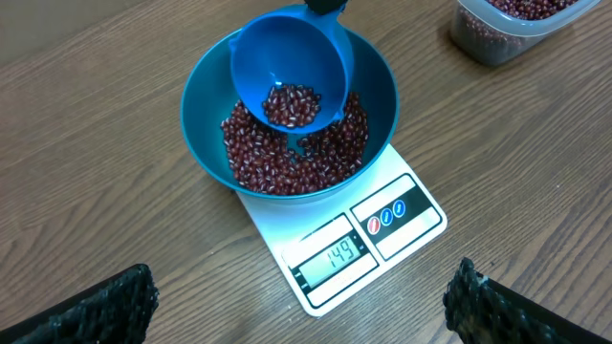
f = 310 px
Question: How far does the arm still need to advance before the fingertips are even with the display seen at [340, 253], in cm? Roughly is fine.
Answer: 14 centimeters.

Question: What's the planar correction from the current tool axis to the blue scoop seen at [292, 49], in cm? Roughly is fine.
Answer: 1 centimeter left, then 6 centimeters up.

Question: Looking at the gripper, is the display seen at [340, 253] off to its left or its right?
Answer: Right.

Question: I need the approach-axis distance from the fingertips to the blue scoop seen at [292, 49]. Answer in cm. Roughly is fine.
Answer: 15 centimeters.

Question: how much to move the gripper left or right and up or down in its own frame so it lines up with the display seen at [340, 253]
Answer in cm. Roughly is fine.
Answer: Move the gripper 3 centimeters right and 11 centimeters down.

